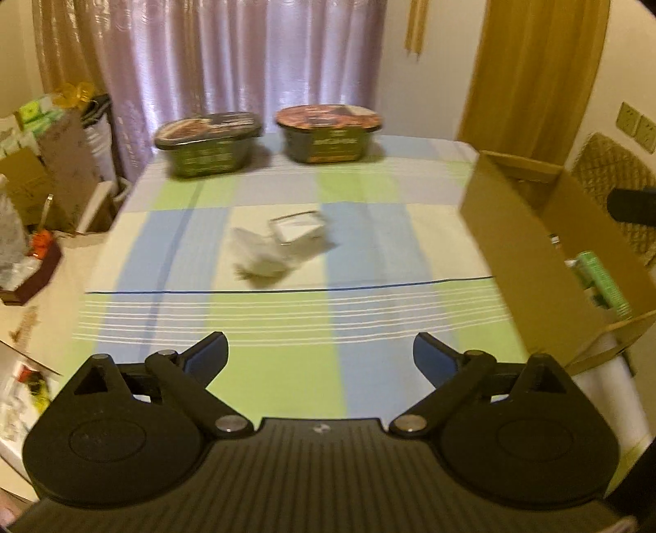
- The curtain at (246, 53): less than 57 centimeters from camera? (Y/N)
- N
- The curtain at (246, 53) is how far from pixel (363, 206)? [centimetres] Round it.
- around 115 centimeters
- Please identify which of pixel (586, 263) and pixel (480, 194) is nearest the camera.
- pixel (586, 263)
